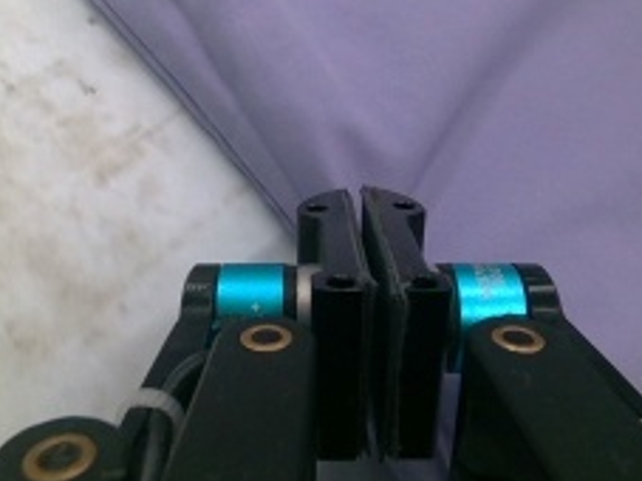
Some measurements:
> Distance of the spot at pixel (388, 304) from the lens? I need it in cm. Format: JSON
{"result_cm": 7.9}
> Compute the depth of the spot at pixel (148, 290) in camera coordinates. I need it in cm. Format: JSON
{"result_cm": 10.9}
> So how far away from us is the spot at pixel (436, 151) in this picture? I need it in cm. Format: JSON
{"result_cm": 12.9}
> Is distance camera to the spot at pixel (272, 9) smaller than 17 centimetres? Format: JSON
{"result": true}
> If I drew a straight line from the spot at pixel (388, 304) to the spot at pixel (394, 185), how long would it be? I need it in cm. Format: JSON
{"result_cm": 4.3}
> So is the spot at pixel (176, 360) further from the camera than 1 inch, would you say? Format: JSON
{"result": true}
